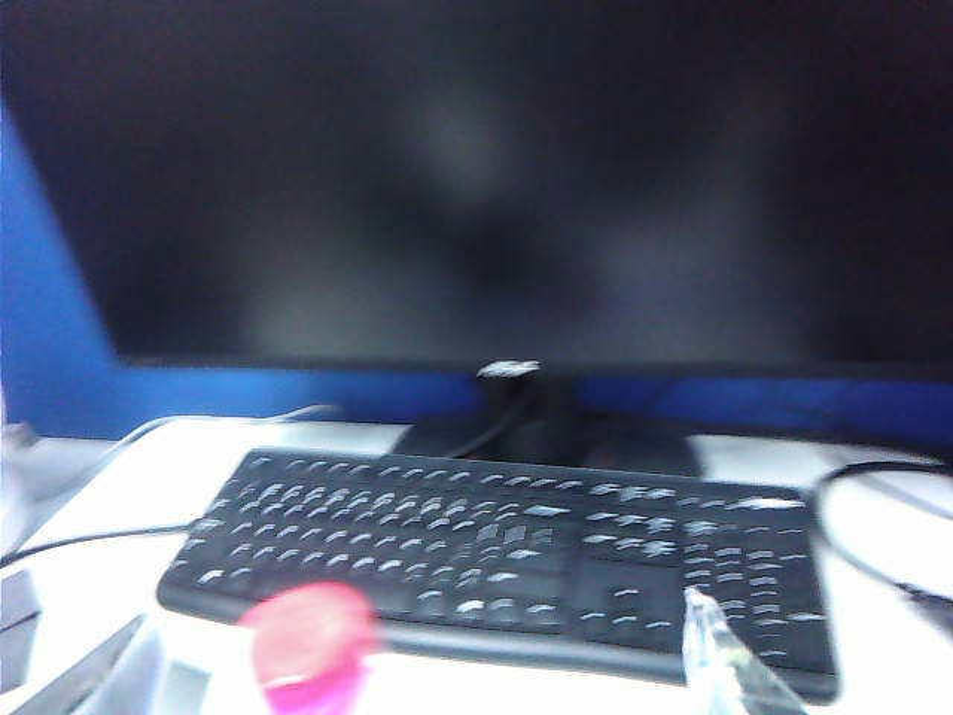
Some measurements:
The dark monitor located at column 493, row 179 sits 39 cm from the camera.
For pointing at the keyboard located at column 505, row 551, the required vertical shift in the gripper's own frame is down.
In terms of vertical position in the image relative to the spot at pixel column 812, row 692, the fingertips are further up.
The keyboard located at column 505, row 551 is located 37 cm from the end effector's fingertips.
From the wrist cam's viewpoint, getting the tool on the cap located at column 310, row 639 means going down.
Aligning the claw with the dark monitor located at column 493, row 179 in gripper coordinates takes 1 cm to the right and 4 cm down.
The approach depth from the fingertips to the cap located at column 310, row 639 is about 5 cm.
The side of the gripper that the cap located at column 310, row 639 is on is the left.
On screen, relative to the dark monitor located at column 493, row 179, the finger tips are lower.
